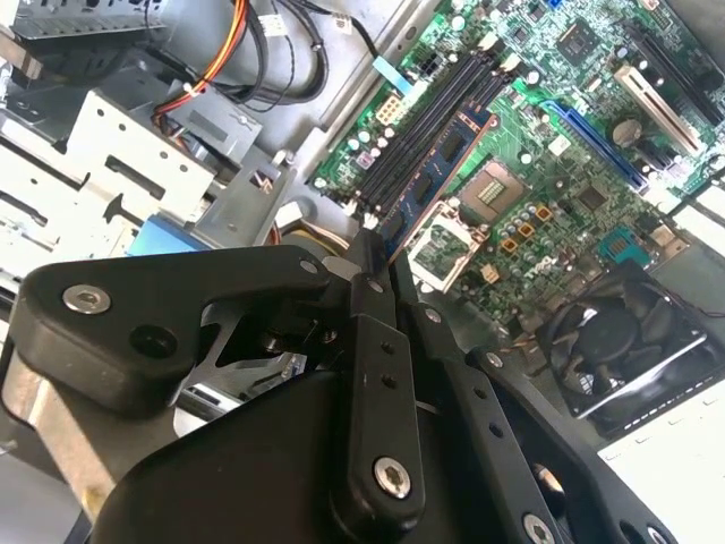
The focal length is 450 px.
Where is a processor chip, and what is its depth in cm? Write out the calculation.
Position in the image: (580, 42)
Edge pixels: (566, 30), (591, 55)
Size in pixels = sqrt((591 - 566)**2 + (55 - 30)**2) = 35 px
True size ~ 2.4 cm
Depth = focal length * true size / size in pixels = 450 * 2.4 / 35 = 30.9 cm
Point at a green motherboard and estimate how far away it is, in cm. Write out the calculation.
Position in the image: (605, 130)
Edge pixels: (412, 46), (683, 249)
Size in pixels = sqrt((683 - 412)**2 + (249 - 46)**2) = 339 px
True size ~ 25.2 cm
Depth = focal length * true size / size in pixels = 450 * 25.2 / 339 = 33.5 cm
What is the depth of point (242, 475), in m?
0.061
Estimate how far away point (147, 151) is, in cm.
20.1
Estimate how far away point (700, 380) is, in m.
0.258
